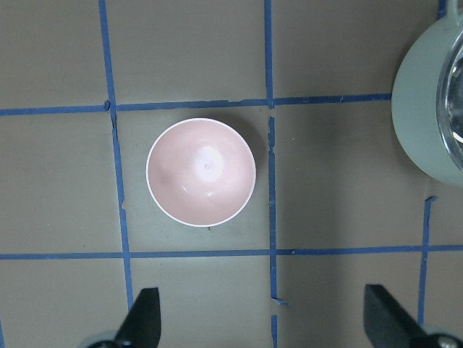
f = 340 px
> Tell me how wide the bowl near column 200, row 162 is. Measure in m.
0.154 m
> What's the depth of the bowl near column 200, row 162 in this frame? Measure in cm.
51.3 cm
